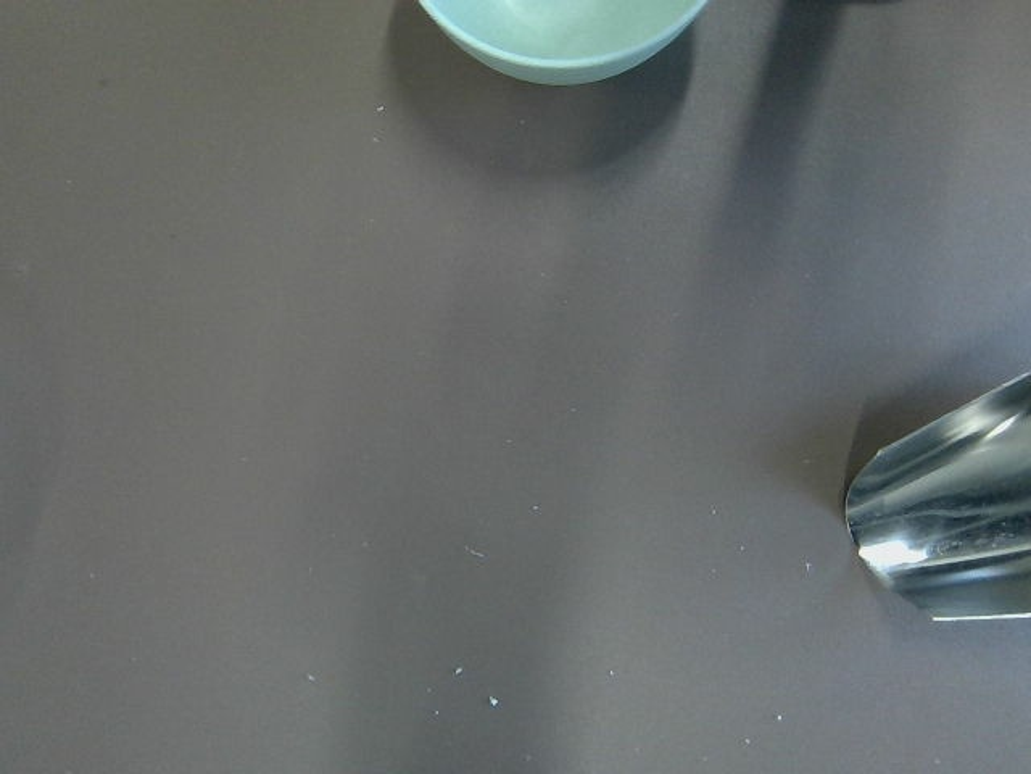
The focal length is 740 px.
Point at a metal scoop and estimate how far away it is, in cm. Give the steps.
Position in the image: (951, 523)
Edges: (937, 418), (937, 620)
Apparent span = 620 − 418 = 202 px
Physical span ≈ 8.1 cm
Depth = focal length × physical span ÷ apparent span = 740 × 8.1 ÷ 202 = 29.7 cm
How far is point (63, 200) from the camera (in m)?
0.34
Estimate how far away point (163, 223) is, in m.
0.34
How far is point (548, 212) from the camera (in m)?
0.33
